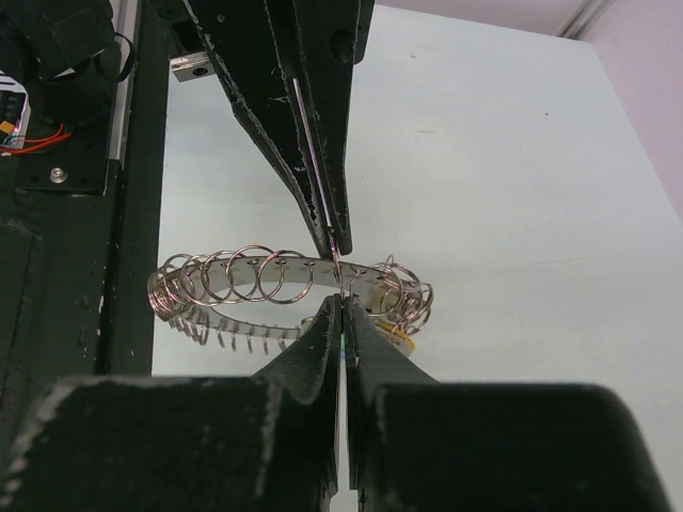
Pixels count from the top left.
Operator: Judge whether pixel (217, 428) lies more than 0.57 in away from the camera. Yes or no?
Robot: Yes.
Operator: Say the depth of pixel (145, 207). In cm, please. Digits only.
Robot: 40.6
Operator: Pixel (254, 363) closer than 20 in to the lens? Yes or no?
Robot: Yes.
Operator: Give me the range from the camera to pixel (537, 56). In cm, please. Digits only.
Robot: 67.6
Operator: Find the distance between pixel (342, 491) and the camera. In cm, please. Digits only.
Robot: 34.3
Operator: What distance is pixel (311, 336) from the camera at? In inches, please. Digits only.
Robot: 4.1
